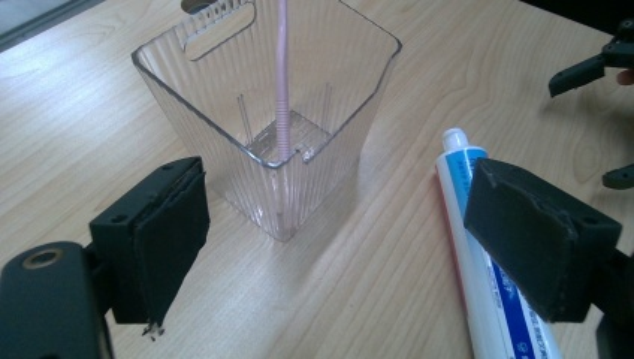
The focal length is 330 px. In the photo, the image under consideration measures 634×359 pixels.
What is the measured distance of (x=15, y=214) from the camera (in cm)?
22.7

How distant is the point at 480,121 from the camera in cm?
29.3

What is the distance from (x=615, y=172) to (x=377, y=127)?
0.583 ft

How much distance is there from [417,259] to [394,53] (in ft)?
0.45

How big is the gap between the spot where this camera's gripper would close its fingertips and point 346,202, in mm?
134

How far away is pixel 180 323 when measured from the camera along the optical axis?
197 mm

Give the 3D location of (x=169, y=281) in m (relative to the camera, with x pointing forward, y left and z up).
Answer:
(0.078, 0.036, -0.025)

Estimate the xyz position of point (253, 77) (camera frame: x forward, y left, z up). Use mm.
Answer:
(225, 44, 71)

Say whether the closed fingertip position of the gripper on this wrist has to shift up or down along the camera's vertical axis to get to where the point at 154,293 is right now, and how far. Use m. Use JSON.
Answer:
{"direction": "down", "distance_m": 0.023}

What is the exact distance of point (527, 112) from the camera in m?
0.30

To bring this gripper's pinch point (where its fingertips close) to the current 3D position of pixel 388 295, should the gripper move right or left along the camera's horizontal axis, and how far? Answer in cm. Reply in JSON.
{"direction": "right", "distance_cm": 3.6}

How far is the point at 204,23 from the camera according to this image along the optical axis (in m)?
0.17

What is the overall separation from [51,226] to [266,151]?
15.9 centimetres

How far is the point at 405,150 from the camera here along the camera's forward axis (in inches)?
10.69

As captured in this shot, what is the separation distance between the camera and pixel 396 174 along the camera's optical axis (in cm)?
25.9

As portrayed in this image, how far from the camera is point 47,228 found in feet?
0.73

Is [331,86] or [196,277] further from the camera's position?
[331,86]

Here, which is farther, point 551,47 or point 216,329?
point 551,47

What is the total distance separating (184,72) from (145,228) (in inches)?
5.34

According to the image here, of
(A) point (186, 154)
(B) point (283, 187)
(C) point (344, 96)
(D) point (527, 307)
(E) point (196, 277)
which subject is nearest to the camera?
(B) point (283, 187)

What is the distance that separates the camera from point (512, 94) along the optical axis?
0.31 metres

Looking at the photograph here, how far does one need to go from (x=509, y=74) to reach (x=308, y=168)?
277 millimetres

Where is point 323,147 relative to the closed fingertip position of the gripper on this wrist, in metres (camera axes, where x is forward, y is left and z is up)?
(0.053, 0.007, 0.018)

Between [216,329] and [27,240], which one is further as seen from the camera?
[27,240]

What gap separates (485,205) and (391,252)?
0.14 metres

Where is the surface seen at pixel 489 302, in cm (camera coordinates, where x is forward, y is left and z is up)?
(18.8, -10.1, -7.2)

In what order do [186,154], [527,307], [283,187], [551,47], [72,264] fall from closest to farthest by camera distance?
[72,264] < [283,187] < [527,307] < [186,154] < [551,47]
